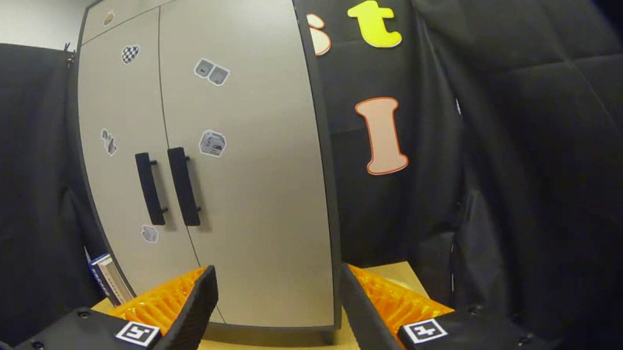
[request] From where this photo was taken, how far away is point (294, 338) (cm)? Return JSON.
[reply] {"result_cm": 56.2}
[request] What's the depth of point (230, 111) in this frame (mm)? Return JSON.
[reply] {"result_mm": 353}
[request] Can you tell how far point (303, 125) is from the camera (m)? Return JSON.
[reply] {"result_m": 0.352}
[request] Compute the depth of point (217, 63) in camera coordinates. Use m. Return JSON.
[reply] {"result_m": 0.338}
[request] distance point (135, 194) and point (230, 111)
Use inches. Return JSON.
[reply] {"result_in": 10.5}
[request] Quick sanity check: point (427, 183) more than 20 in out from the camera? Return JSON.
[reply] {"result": true}
